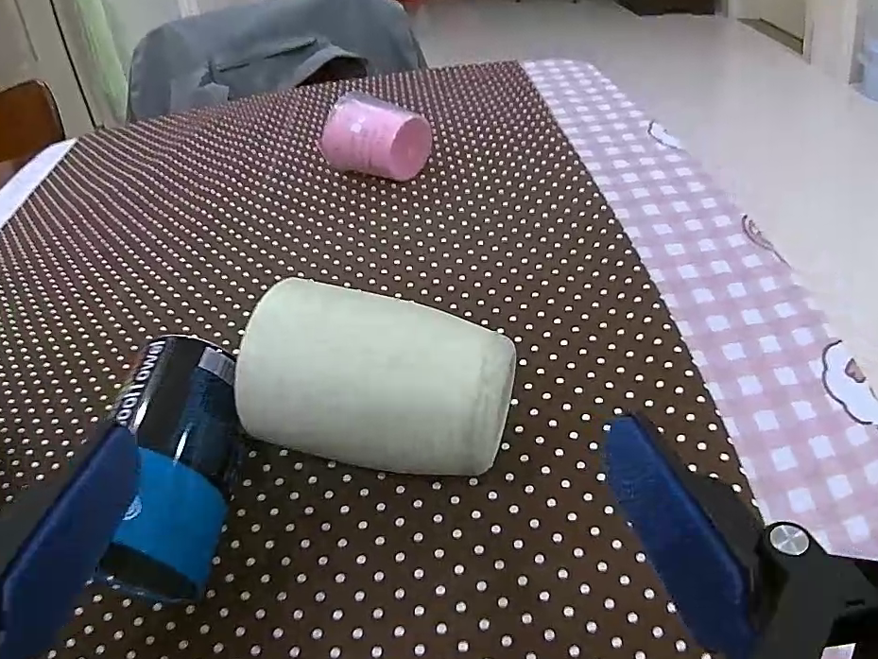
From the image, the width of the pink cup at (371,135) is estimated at six centimetres.
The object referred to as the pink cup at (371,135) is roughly nine centimetres long.
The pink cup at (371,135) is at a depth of forty-four centimetres.
